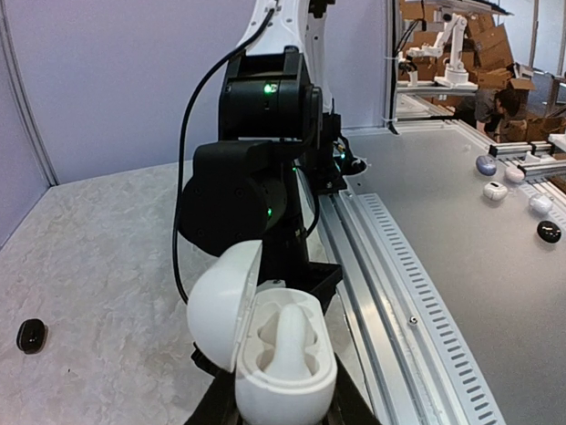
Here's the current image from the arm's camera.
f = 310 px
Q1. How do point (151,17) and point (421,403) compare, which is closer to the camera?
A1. Point (421,403)

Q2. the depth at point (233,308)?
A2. 70 mm

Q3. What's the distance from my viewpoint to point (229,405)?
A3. 67 mm

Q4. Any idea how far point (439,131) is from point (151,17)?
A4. 823 mm

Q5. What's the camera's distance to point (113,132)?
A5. 743 mm

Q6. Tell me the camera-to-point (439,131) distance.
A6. 793 mm

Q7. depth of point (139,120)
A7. 738 mm

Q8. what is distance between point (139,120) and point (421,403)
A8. 833 mm

